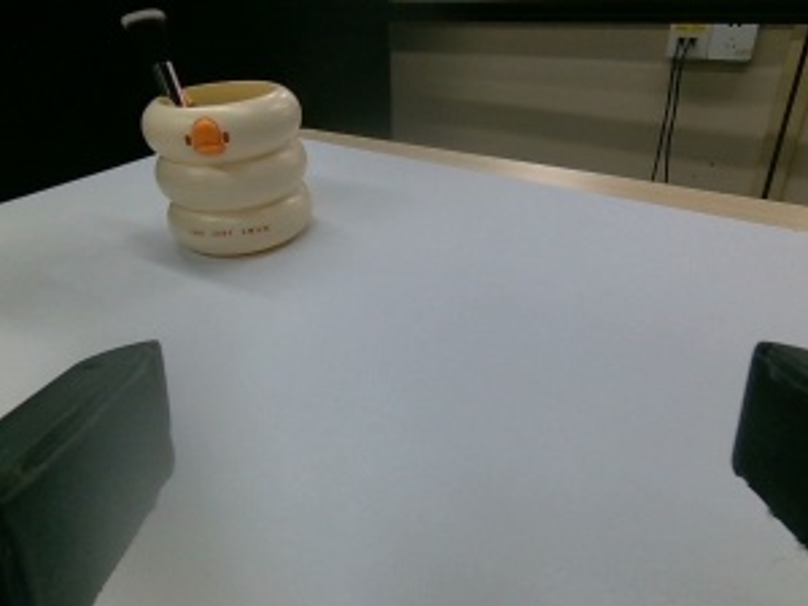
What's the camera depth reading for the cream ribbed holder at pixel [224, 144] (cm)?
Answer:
Somewhere near 34.7 centimeters.
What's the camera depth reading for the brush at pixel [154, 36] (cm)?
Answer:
Somewhere near 36.0 centimeters.
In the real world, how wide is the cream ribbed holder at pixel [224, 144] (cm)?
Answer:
Maybe 9.5 centimeters.
